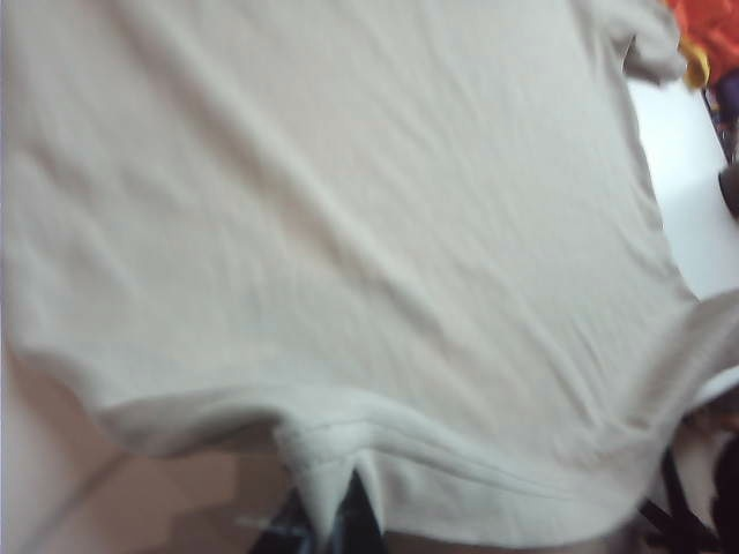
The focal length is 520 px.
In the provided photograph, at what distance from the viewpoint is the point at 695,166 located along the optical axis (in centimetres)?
59.8

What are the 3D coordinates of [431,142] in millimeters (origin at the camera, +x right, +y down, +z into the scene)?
(29, -76, 293)

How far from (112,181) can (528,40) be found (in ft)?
1.096

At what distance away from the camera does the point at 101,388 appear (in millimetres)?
158

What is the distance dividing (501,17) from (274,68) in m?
0.222

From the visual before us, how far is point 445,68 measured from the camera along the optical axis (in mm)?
324

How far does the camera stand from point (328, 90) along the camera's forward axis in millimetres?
255

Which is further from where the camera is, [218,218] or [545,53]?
[545,53]

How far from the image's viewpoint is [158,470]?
165 mm

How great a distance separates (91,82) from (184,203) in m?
0.050

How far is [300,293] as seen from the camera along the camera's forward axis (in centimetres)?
20.3

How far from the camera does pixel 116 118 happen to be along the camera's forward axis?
185 millimetres

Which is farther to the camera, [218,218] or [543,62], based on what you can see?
[543,62]

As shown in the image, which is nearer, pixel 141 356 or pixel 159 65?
pixel 141 356

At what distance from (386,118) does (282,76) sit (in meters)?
0.062

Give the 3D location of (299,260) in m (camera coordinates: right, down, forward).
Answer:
(-0.032, -0.007, 0.208)

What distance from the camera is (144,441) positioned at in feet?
0.528

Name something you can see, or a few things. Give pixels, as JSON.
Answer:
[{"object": "T-shirt", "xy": [462, 456]}]
